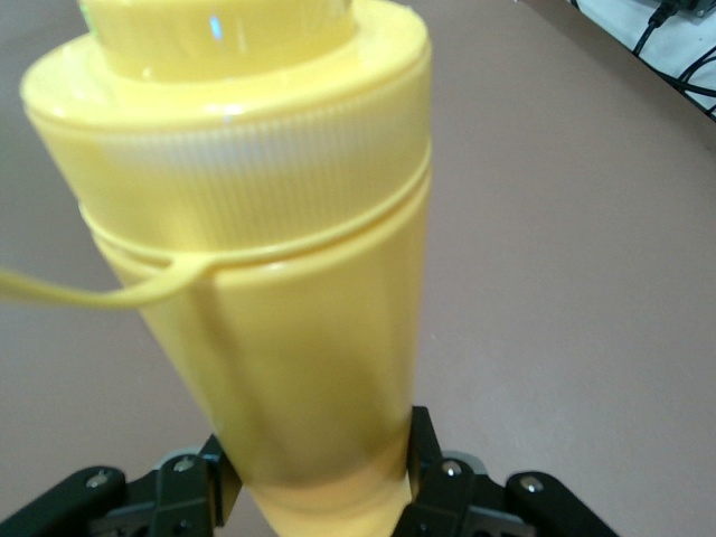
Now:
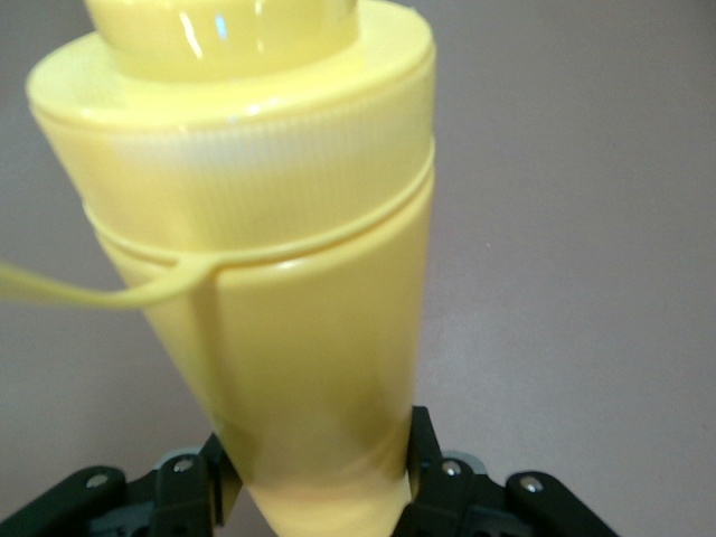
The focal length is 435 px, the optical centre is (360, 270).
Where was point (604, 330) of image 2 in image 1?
[579, 403]
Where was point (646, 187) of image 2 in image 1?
[578, 238]
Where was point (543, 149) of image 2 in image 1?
[467, 224]
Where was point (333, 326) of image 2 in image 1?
moved
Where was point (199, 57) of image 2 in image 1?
moved
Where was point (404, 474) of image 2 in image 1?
moved
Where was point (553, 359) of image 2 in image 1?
[533, 451]
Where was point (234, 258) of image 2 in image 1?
moved
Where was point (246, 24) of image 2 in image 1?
moved
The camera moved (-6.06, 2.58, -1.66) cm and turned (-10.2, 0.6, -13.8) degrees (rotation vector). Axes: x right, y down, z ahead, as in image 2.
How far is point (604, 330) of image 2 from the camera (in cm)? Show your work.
In image 1: (579, 403)
Lens distortion: small
Corrected for the turn = (579, 403) rotated by (10.2, -0.6, 13.8) degrees = (536, 367)
Parallax in x = 536 - 604 = -68 px
Pixels from centre = 536 - 360 = 176 px
Depth = (focal length * move right - pixels from centre * move ahead) / parallax = (435 * (-6.06) - 176 * (-1.66)) / (-68) = (-2636.1 - (-292.16)) / (-68) = -2343.94 / (-68) = 34.5 cm
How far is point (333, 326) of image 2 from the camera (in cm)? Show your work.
In image 1: it moved, so can't triangulate
Estimated depth: about 8.5 cm
